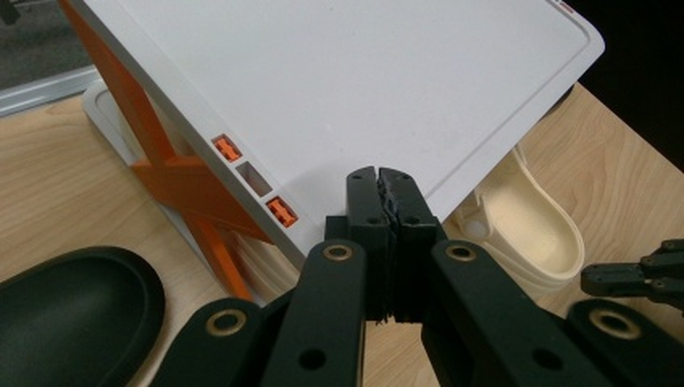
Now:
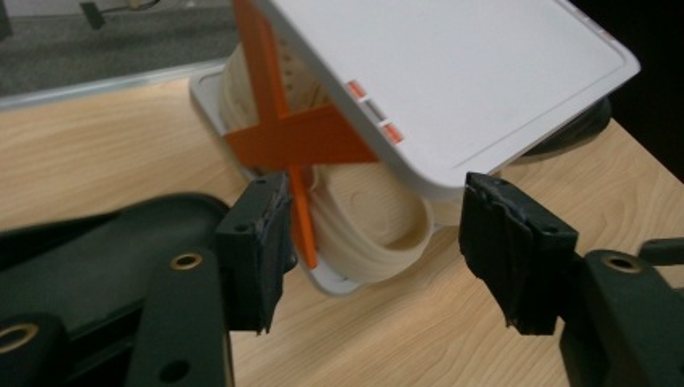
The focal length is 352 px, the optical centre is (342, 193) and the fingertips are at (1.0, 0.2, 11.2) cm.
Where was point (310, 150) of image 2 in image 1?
[210, 207]
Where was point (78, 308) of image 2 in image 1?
out of view
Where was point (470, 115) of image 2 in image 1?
[396, 154]
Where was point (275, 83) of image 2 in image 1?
[149, 121]
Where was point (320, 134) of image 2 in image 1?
[209, 192]
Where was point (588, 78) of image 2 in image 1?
[547, 69]
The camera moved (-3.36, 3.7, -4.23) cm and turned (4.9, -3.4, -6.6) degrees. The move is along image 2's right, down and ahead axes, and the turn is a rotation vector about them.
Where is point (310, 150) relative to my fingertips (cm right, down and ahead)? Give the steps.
Match in image 1: (210, 207)
Lens distortion: small
Corrected for the turn = (210, 207) rotated by (-4.9, 3.4, 6.6) degrees = (230, 223)
Disparity in x = 230 - 310 = -80 px
Pixels from centre = 230 - 342 = -112 px
Depth = (focal length × move right - pixels from centre × move ahead) / disparity = (352 × (-3.36) - (-112) × (-4.23)) / (-80) = (-1182.72 - 473.76) / (-80) = -1656.48 / (-80) = 20.7 cm
Right of the camera = (x - centre x) × depth / focal length = (310 - 342) × 20.7 / 352 = -1.9 cm
Down from the camera = (y - centre y) × depth / focal length = (150 - 193) × 20.7 / 352 = -2.5 cm
From the fingertips = (right, down, depth) - fingertips = (-1.9, -2.5, 20.7) - (1.0, 0.2, 11.2) = (-2.9, -2.7, 9.5) cm
Would closing now pinch that exact spot? no
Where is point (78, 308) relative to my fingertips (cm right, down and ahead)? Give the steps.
Match in image 1: out of view, so can't triangulate
Estimated depth ≈ 20.9 cm
Right of the camera ≈ -15.9 cm
Down from the camera ≈ 6.9 cm
From the fingertips = (right, down, depth) - fingertips = (-15.9, 6.9, 20.9) - (1.0, 0.2, 11.2) = (-16.9, 6.7, 9.7) cm
Would closing now pinch that exact spot? no
